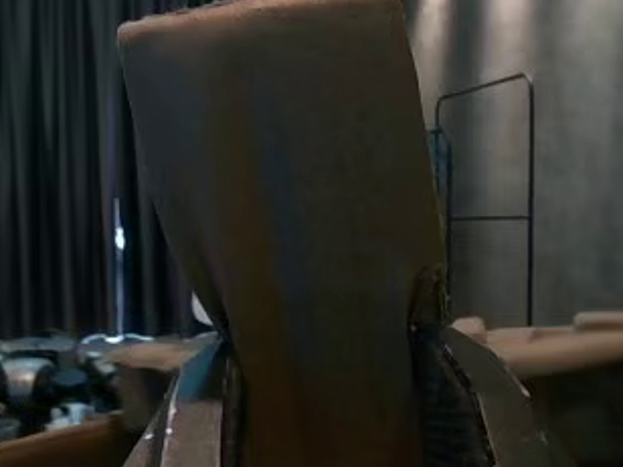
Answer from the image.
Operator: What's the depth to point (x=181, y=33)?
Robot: 10.5 centimeters
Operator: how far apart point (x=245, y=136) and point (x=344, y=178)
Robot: 1.3 centimeters
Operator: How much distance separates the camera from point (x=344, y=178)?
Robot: 10.2 centimeters
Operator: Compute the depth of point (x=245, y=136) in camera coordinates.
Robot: 10.2 centimeters
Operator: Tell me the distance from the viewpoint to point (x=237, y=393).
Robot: 9.5 centimeters
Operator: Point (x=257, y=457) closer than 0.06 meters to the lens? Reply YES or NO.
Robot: NO
